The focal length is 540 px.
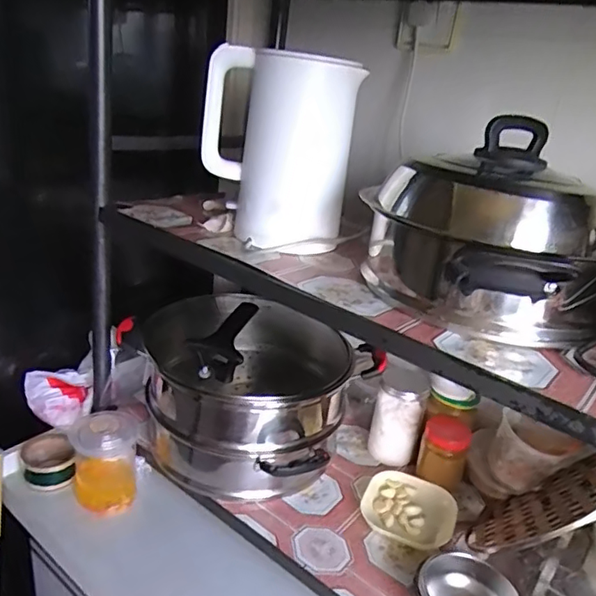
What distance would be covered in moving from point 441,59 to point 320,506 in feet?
2.373

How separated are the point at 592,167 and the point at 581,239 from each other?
1.417 feet

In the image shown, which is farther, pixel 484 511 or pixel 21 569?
pixel 21 569

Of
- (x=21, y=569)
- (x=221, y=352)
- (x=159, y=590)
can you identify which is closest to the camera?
(x=221, y=352)

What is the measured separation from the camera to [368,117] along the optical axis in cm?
95.1

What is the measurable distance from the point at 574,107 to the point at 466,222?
440mm

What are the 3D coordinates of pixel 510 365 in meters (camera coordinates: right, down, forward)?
(0.205, 0.065, 0.523)

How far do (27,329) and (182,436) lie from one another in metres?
0.558

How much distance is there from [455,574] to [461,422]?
29.0 centimetres

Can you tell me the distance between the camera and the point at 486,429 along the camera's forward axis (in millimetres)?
919

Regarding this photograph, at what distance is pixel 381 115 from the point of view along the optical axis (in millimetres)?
942

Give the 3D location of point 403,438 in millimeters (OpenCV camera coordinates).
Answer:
(181, 241, 933)

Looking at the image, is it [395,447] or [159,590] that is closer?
[159,590]

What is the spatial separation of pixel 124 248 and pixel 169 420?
46.2 cm

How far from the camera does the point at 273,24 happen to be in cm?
103.8

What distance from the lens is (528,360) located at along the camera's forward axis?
1.759ft

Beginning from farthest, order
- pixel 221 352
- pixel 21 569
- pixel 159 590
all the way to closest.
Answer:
pixel 21 569 > pixel 159 590 > pixel 221 352

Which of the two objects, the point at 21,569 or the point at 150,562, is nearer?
the point at 150,562

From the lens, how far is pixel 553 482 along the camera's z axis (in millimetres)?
873

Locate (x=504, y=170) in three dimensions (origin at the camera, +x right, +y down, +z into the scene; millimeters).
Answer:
(229, -142, 605)

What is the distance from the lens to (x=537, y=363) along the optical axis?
1.736ft

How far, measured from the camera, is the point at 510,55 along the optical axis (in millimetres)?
827

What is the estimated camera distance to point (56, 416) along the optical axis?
94.8cm
